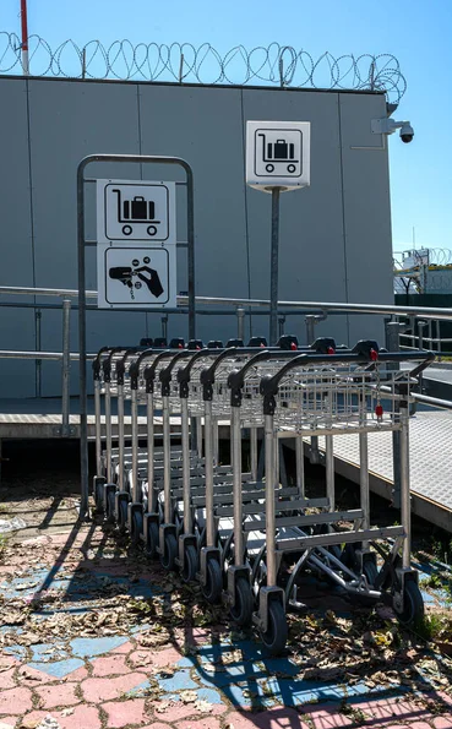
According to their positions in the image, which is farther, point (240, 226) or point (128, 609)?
point (240, 226)

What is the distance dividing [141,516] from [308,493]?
1.98 meters

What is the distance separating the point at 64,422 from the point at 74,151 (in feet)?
14.4

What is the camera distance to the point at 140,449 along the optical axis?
23.3ft

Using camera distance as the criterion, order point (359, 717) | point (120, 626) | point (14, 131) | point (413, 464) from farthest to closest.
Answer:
point (14, 131)
point (413, 464)
point (120, 626)
point (359, 717)

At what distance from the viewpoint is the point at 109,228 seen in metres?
5.86

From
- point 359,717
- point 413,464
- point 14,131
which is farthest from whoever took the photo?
point 14,131

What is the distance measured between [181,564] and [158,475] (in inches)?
49.7

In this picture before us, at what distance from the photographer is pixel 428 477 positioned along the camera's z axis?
5.25 metres

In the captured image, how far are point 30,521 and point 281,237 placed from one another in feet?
18.9

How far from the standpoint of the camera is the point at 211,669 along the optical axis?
3.29 metres

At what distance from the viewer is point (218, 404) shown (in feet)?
14.3

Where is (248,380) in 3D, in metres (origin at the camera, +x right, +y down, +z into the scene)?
(0.10, 0.08, 4.08)

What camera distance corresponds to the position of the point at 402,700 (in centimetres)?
301

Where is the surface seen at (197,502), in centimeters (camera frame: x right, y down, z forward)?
(-16, 76, 475)

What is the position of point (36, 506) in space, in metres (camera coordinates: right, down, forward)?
(-1.37, 1.03, 6.24)

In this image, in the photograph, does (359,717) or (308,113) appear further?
(308,113)

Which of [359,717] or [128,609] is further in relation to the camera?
[128,609]

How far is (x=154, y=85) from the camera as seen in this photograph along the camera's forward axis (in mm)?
10150

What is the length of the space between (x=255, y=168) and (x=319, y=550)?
2.63 meters

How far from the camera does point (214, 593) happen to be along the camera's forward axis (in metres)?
3.91

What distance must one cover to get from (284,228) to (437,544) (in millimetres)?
6348

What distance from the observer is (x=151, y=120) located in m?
10.2
